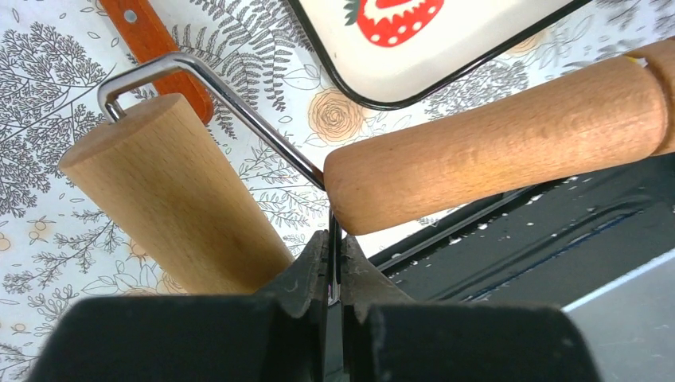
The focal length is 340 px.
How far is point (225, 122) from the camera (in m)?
0.24
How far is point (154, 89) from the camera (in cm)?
22.4
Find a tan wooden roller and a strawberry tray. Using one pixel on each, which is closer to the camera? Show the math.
Tan wooden roller: at (589, 122), depth ≈ 8.2 cm
Strawberry tray: at (397, 47), depth ≈ 23.5 cm
Comparison: 8.2 < 23.5
Closer: tan wooden roller
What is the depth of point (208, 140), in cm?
10.5
